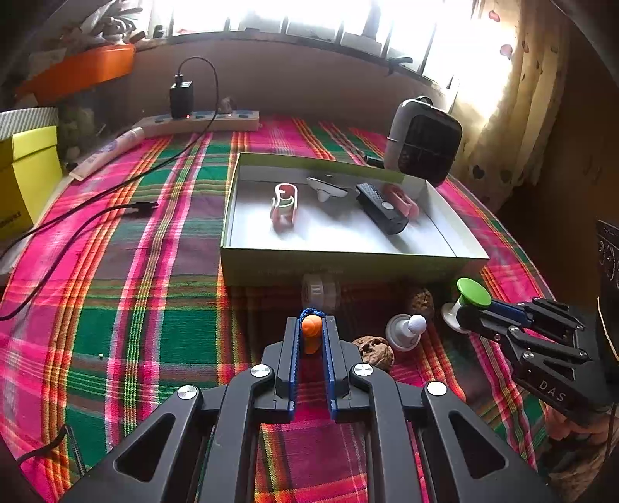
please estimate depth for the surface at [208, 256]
17.0 cm
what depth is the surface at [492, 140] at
54.4 cm
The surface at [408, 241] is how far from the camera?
23.2 cm
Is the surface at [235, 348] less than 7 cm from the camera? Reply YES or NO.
NO
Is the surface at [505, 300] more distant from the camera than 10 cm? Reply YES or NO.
YES
